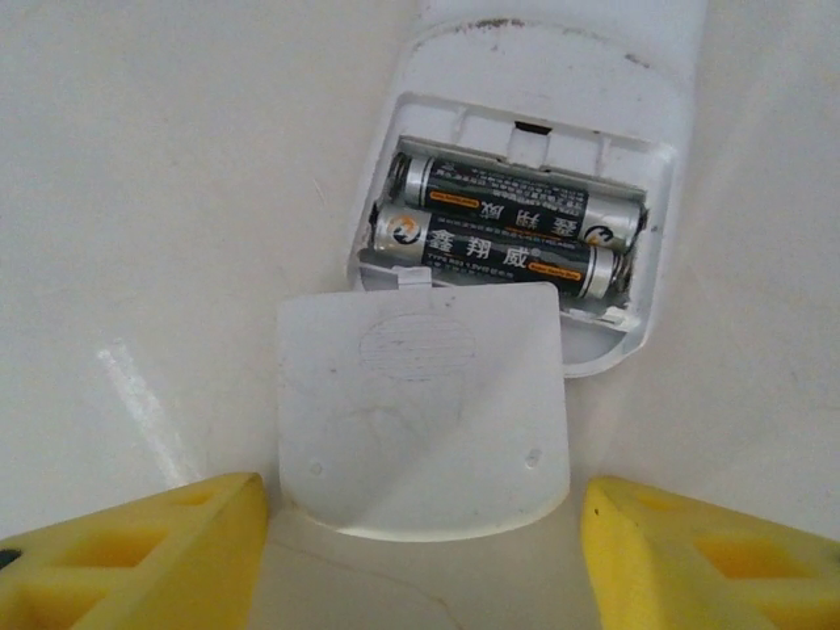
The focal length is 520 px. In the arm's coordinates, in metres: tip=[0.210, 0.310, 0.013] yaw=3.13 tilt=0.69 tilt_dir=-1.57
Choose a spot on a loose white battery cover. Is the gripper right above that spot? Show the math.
Loose white battery cover: pixel (420, 408)
Going straight down, the gripper lands at: (424, 499)
Error right in the image: about -0.001 m
Error up in the image: about 0.015 m
Image right, in the arm's axes = (cos(yaw), sin(yaw)) = (cos(3.13), sin(3.13)) = (-1.000, 0.012)
Image up, in the arm's axes = (-sin(yaw), cos(yaw)) = (-0.012, -1.000)
Move = error right * image right + error up * image up = -0.001 * (-1.000, 0.012) + 0.015 * (-0.012, -1.000) = (0.001, -0.015) m
New position = tip + move = (0.210, 0.310) + (0.001, -0.015) = (0.211, 0.295) m
Length of the move = sqrt(0.001^2 + (-0.015)^2) = 0.015 m
Lined up (within 0.02 m)? 0.015 < 0.02, so yes
